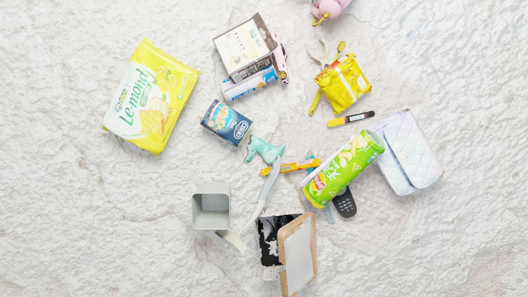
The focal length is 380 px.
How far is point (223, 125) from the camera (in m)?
0.876
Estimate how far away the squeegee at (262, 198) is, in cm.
91.3
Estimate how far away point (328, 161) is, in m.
0.944
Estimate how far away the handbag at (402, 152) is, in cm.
93.1
